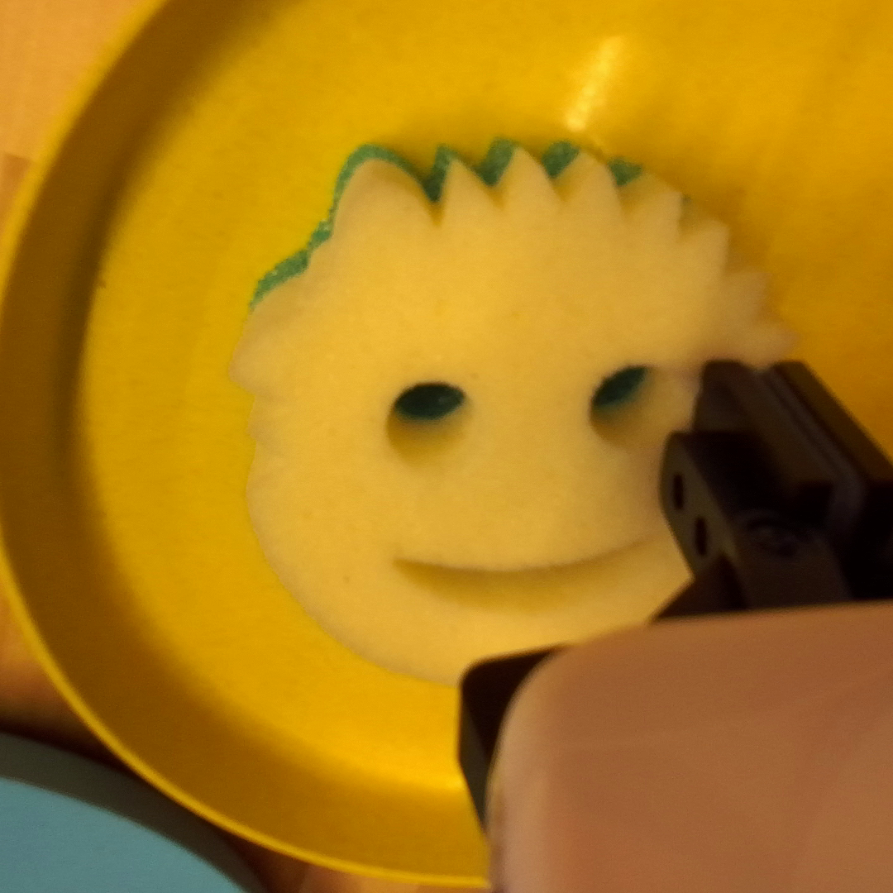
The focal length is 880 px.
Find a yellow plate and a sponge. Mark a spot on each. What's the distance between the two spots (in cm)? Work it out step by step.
Yellow plate: pixel (159, 332), depth ~ 17.5 cm
Sponge: pixel (505, 314), depth ~ 14.5 cm
Gap across the image ~ 6.5 cm
Depth gap = 17.5 - 14.5 = 3.0 cm
Straight-line distance = sqrt(gap across the image**2 + depth gap**2) = sqrt(6.5**2 + 3.0**2) = 7.2 cm
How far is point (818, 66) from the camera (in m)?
0.167
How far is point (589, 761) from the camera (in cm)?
6.8
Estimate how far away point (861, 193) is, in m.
0.180
